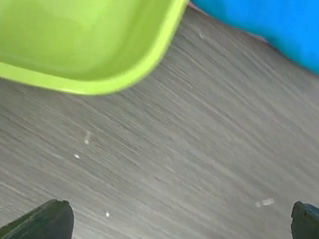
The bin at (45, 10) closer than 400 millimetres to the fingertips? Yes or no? Yes
